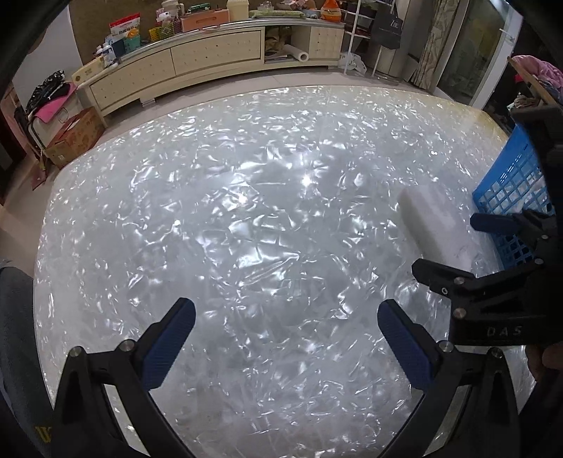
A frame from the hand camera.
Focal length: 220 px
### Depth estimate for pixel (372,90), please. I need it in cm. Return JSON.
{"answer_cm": 28.4}

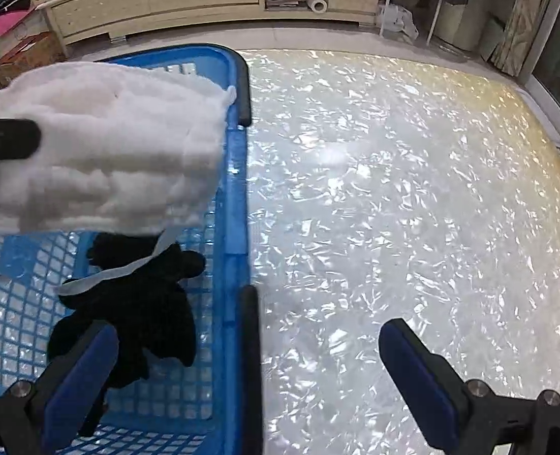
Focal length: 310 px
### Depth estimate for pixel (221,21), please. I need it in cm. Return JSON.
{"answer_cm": 136.2}

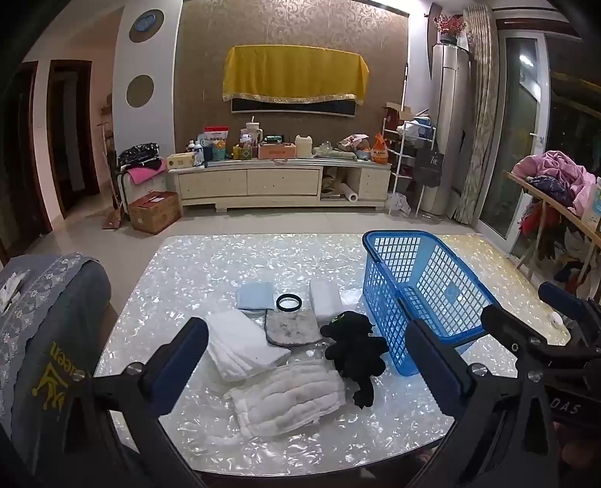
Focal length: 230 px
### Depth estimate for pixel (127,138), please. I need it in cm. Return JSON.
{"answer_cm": 154.3}

